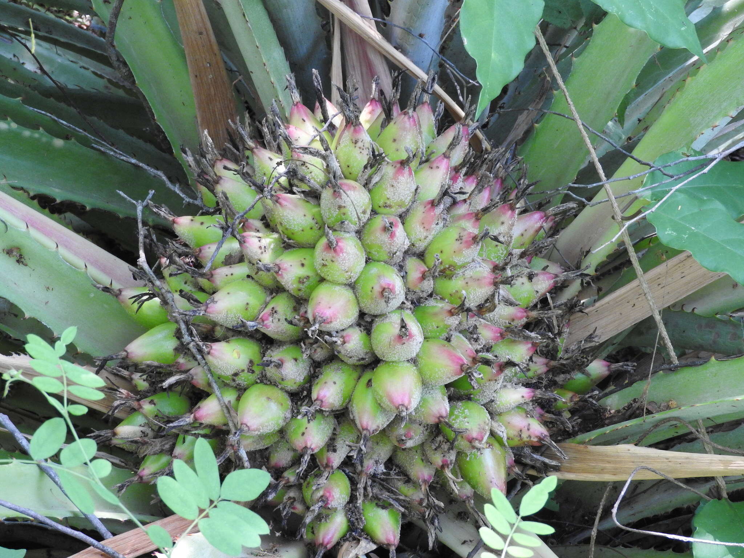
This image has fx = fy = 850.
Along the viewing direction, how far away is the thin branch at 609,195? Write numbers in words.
Four hundred eight millimetres.
